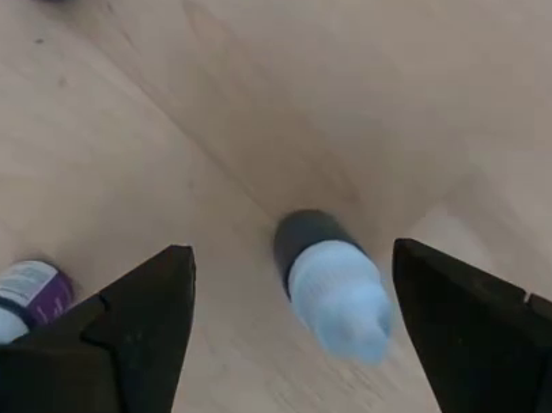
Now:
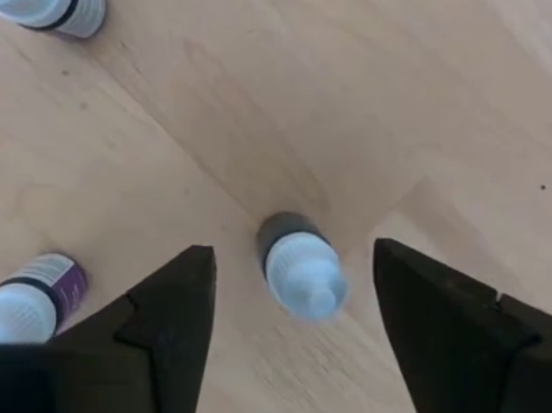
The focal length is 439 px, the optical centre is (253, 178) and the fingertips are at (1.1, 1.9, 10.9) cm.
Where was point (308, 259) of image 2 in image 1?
[348, 281]
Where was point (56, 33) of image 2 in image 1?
out of view
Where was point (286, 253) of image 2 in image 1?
[318, 269]
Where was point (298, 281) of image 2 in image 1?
[338, 311]
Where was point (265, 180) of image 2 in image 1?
[283, 170]
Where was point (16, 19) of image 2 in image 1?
out of view
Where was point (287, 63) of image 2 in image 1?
[311, 28]
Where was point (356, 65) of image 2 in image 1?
[396, 31]
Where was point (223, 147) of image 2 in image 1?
[233, 132]
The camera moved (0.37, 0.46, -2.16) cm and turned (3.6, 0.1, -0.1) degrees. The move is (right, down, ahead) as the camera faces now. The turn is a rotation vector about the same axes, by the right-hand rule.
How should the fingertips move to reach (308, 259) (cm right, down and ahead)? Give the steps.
In image 1: (348, 281)
Lens distortion: small
Corrected for the turn = (348, 281) rotated by (-3.6, -0.1, 0.1) degrees = (349, 311)
Parallax in y = 311 - 259 = 52 px
Pixels from centre = 311 - 178 = 133 px
Depth = (focal length * move down - pixels from centre * move ahead) / parallax = (439 * 0.46 - 133 * (-2.16)) / 52 = (201.94 - (-287.28)) / 52 = 489.22 / 52 = 9.4 cm
Right of the camera = (x - centre x) * depth / focal length = (308 - 253) * 9.4 / 439 = 1.2 cm
Down from the camera = (y - centre y) * depth / focal length = (259 - 178) * 9.4 / 439 = 1.7 cm
From the fingertips = (right, down, depth) - fingertips = (1.2, 1.7, 9.4) - (1.1, 1.9, 10.9) = (0.1, -0.2, -1.5) cm
Between the fingers? yes
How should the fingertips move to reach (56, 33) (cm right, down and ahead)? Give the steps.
In image 1: out of view, so can't triangulate
Depth by eye: about 11.1 cm
Right of the camera = (x - centre x) * depth / focal length = (56 - 253) * 11.1 / 439 = -5.0 cm
Down from the camera = (y - centre y) * depth / focal length = (33 - 178) * 11.1 / 439 = -3.7 cm
From the fingertips = (right, down, depth) - fingertips = (-5.0, -3.7, 11.1) - (1.1, 1.9, 10.9) = (-6.1, -5.6, 0.2) cm
Between the fingers? no
